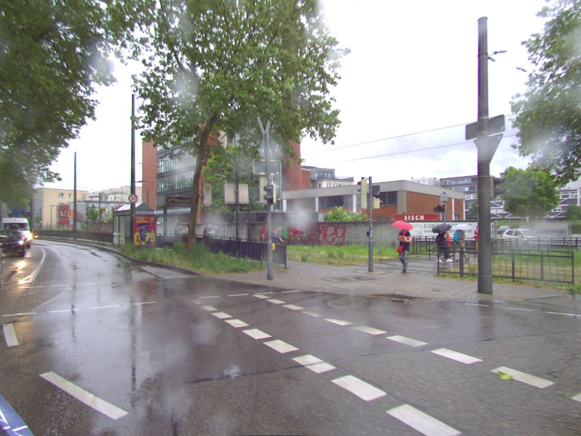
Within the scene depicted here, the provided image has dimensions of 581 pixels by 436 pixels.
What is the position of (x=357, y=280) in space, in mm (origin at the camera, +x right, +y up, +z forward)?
(2060, -1862, 11242)

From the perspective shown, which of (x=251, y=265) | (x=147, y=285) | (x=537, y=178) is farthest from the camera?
(x=537, y=178)

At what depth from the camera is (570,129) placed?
1937 cm

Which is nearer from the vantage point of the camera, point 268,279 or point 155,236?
point 268,279

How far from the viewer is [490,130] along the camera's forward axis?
9168 millimetres

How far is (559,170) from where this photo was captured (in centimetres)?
2326

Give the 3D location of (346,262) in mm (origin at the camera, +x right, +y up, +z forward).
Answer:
(2590, -2036, 16981)

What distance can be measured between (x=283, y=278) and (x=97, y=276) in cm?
639

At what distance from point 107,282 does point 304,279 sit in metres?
6.00

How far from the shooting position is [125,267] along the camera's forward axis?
67.8ft

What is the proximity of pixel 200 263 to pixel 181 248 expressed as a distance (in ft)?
8.75

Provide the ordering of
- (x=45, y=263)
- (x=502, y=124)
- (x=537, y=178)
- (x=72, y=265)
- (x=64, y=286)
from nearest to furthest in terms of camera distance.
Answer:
(x=502, y=124), (x=64, y=286), (x=72, y=265), (x=45, y=263), (x=537, y=178)

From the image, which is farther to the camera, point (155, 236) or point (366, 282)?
point (155, 236)

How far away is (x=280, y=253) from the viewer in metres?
14.3

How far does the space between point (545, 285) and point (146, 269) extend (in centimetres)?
1492

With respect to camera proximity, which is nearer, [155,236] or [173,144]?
[173,144]

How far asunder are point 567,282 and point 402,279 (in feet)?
14.1

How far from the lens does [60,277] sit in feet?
39.7

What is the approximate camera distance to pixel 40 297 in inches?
329

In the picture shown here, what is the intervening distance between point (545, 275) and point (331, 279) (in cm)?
731

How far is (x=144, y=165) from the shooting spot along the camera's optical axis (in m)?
65.9

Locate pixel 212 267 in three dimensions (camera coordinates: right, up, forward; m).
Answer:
(-2.90, -1.79, 13.33)

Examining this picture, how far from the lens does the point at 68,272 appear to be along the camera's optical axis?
13620mm
